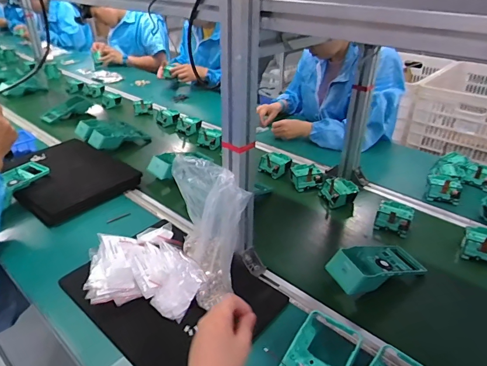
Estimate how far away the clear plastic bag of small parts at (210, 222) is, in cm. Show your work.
Edge pixels: (184, 155), (207, 310)
Real size ≈ 26.5 cm
Apparent size = sqrt((207 - 184)^2 + (310 - 155)^2) = 157 px
Focal length ≈ 360 px
Distance from the camera = focal length * real size / apparent size = 360 * 26.5 / 157 = 60.8 cm
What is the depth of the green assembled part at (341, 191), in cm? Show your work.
Edge pixels: (319, 192), (358, 192)
Real size ≈ 9.9 cm
Apparent size = 358 - 319 = 39 px
Distance from the camera = focal length * real size / apparent size = 360 * 9.9 / 39 = 91.4 cm
